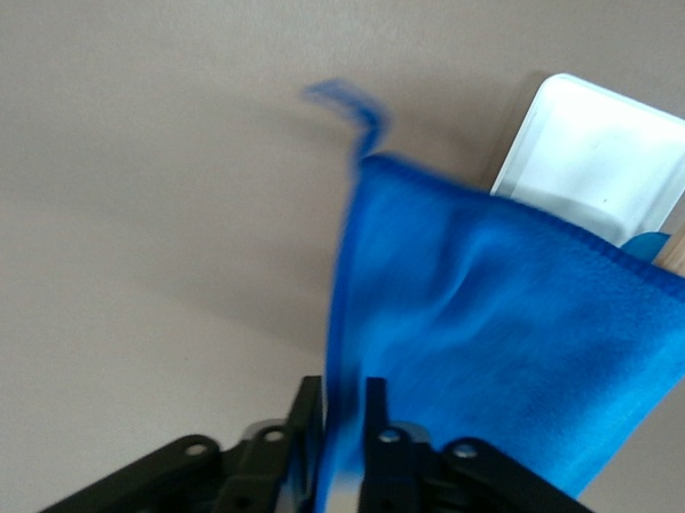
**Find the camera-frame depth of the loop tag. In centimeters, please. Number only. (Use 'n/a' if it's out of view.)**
27.1

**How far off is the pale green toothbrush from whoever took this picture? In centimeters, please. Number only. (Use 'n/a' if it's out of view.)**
n/a

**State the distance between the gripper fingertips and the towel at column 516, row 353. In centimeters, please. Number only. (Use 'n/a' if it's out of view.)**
9.4

